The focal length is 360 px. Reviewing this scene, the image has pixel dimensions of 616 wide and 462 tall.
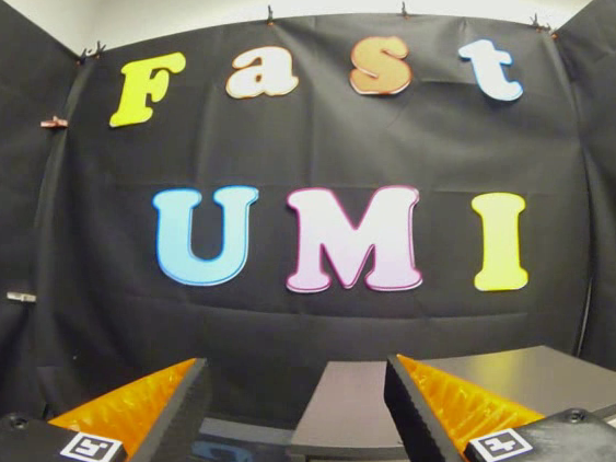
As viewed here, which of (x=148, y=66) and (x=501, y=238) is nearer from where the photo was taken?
(x=501, y=238)

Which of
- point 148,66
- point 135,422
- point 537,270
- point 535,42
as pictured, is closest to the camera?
point 135,422

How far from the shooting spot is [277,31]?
1061 mm

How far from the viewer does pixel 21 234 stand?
939 millimetres

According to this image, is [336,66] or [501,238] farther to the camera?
[336,66]

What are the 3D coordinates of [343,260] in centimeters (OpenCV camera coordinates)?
(8.7, 8.3, 88.5)

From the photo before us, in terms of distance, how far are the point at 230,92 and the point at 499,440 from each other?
1158 mm

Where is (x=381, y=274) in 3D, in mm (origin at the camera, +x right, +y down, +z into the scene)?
(180, 123, 865)

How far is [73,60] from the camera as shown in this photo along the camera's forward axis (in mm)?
1155

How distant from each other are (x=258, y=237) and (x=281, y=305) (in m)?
0.213

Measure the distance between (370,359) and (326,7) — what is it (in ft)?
4.488

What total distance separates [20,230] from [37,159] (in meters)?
0.320

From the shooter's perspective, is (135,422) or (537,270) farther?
(537,270)

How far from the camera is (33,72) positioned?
3.136 feet

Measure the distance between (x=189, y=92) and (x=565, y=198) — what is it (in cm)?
121.9

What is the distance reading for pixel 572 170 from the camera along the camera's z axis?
2.690ft

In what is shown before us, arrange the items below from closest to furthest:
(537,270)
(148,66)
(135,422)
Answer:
(135,422) → (537,270) → (148,66)

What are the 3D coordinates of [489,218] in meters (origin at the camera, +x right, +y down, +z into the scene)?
(0.471, -0.033, 0.845)

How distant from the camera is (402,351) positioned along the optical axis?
0.818 meters

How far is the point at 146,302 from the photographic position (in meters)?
0.940

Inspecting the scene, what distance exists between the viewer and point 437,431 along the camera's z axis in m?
0.085

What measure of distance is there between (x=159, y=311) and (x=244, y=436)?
1.761 feet

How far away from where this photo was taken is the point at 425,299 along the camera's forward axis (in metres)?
0.836
